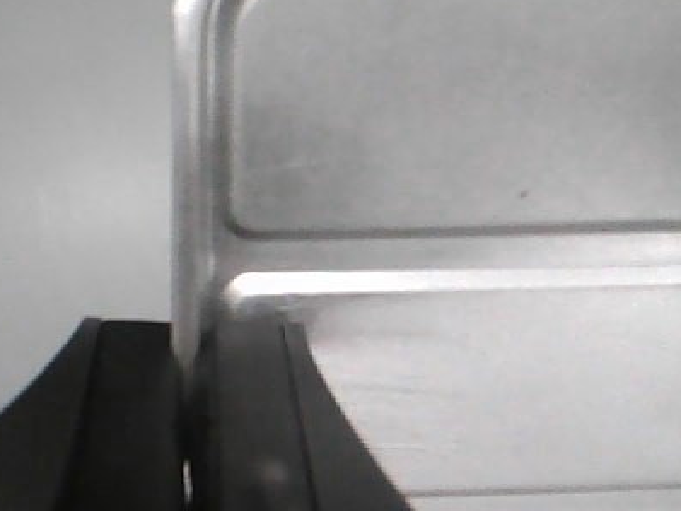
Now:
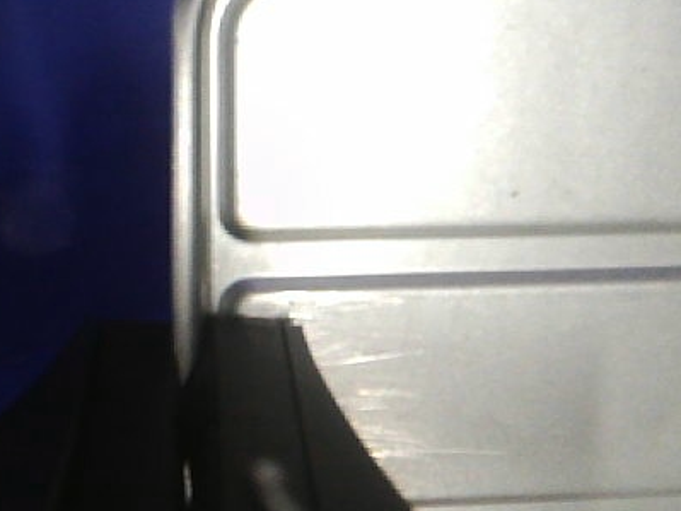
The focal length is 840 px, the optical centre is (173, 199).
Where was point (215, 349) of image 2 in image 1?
[216, 349]
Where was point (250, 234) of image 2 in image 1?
[252, 234]
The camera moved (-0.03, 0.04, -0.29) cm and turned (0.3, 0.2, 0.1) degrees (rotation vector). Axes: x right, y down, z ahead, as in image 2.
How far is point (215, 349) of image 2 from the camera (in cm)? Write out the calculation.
In image 1: (216, 349)
Lens distortion: small
Corrected for the turn = (216, 349) rotated by (-0.3, -0.2, -0.1) degrees = (213, 353)
Disparity in y = 353 - 349 = 4 px, too small to triangulate
Depth by eye ~ 10.5 cm
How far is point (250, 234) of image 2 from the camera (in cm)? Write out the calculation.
In image 1: (252, 234)
Lens distortion: small
Corrected for the turn = (252, 234) rotated by (-0.3, -0.2, -0.1) degrees = (249, 238)
Disparity in y = 238 - 234 = 4 px, too small to triangulate
Depth by eye ~ 12.7 cm
